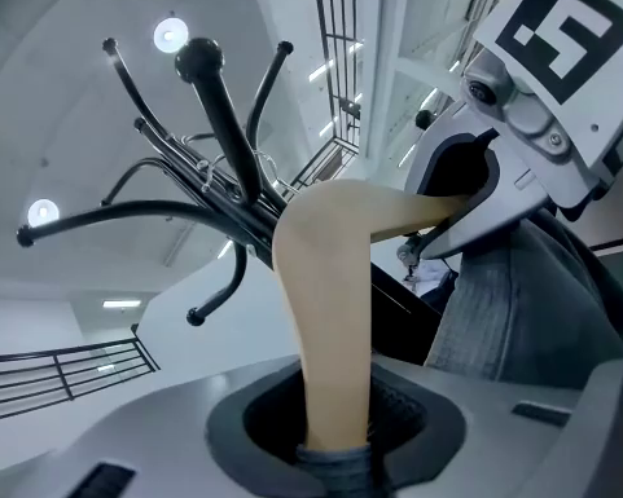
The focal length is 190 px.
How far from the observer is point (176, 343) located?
2.264 meters

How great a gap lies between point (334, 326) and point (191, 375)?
2.989 m

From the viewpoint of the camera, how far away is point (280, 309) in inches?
83.81

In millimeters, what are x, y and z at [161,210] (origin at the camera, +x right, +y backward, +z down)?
(-139, -159, -37)

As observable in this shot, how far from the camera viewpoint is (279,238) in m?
0.098

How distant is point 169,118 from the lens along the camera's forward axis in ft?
9.938

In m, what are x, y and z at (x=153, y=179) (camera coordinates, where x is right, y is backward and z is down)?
(-3.369, -3.509, -1.503)

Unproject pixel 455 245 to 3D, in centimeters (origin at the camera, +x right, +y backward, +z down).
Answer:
(9.4, -11.0, -0.3)

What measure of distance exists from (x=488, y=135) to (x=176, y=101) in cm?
480.1

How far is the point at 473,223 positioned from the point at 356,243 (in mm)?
79

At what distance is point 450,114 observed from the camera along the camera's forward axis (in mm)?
114

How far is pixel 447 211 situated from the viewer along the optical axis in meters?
0.110

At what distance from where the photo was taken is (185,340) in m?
2.242

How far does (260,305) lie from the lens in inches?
86.17

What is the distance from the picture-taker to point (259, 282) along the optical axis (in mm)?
2294
